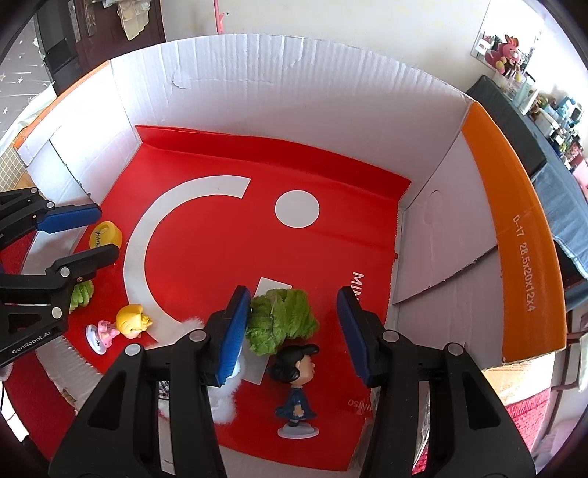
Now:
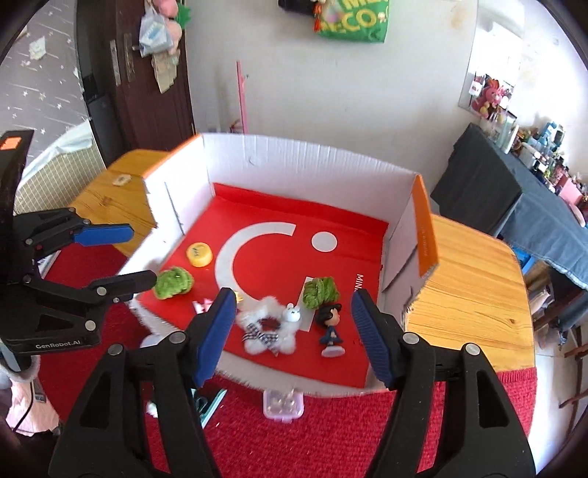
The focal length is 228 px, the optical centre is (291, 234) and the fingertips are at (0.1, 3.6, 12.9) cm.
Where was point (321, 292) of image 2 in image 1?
[281, 326]
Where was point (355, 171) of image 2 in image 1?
[354, 83]
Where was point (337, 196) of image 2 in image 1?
[322, 129]
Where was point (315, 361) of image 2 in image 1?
[269, 436]
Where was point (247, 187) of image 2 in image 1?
[178, 125]
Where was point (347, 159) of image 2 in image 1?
[337, 60]
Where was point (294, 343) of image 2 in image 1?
[233, 410]
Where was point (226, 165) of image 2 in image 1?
[144, 95]
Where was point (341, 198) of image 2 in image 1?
[329, 132]
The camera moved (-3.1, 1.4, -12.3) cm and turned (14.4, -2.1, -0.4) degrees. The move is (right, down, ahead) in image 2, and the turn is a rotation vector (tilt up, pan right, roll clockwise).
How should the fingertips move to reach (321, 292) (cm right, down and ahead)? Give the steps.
In image 1: (281, 326)
Lens distortion: small
Without the rotation = (281, 326) rotated by (-14.4, 2.1, 0.4) degrees = (288, 402)
Shift in y = 402 − 292 = 110 px
Pixels from centre = 402 − 234 = 168 px
Depth = (focal length × move down − pixels from centre × move ahead) ÷ shift = (228 × 1.4 − 168 × (-12.3)) ÷ 110 = (319.2 − (-2066.4)) ÷ 110 = 2385.6 ÷ 110 = 21.7 cm
Right of the camera ≈ 2.9 cm
Down from the camera ≈ 5.7 cm
From the fingertips = (right, down, depth) − fingertips = (2.9, 5.7, 21.7) − (0.1, 3.6, 12.9) = (2.8, 2.1, 8.8) cm
Between the fingers? no
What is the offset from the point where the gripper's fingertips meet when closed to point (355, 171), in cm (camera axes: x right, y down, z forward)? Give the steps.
In image 1: (354, 83)
Lens distortion: too large to triangulate
Depth by eye ≈ 24.8 cm
Right of the camera ≈ 7.3 cm
Down from the camera ≈ -7.3 cm
From the fingertips = (right, down, depth) − fingertips = (7.3, -7.3, 24.8) − (0.1, 3.6, 12.9) = (7.2, -10.9, 11.9) cm
Between the fingers? no
